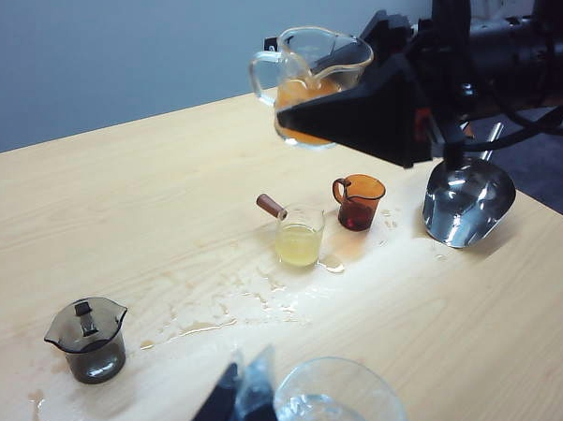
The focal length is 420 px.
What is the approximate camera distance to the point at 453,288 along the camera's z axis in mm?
538

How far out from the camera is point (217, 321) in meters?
0.466

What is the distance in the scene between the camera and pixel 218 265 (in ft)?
1.732

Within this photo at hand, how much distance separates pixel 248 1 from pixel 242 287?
1927 millimetres

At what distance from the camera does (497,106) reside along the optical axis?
0.243 meters

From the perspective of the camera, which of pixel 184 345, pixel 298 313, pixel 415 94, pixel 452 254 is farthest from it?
pixel 452 254

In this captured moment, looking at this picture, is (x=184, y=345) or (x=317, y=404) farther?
(x=184, y=345)

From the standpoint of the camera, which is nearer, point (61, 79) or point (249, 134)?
point (249, 134)

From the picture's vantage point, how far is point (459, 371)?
17.69 inches

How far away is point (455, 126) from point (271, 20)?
2.222 metres

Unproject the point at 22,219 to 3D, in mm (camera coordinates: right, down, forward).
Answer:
(-336, 12, 557)

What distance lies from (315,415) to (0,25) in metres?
1.656

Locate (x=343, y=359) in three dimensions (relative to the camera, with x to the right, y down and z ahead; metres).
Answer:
(0.065, 0.156, 0.445)

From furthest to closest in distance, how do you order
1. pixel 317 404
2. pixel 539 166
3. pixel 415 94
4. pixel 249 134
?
pixel 539 166
pixel 249 134
pixel 317 404
pixel 415 94

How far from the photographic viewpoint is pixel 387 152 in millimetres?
253

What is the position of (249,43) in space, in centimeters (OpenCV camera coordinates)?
(-16.6, -87.1, 222.2)

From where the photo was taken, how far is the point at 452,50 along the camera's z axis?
0.239m

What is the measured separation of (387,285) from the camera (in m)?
0.531

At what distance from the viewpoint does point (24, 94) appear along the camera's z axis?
1.627 m

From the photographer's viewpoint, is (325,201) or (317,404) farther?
(325,201)

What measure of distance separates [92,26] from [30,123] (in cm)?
45.5

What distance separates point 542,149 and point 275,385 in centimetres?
260.4

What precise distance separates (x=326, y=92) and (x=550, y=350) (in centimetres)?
42.1
